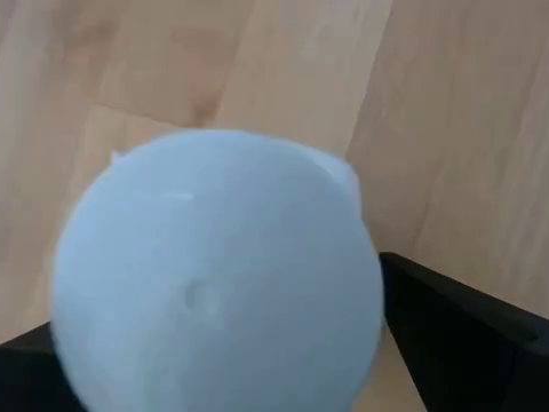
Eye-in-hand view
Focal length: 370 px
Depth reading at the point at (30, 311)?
127mm
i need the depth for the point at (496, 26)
121mm
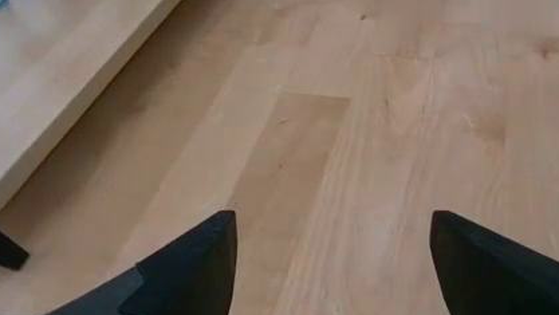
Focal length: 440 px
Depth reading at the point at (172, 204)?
251mm
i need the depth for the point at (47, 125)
247mm
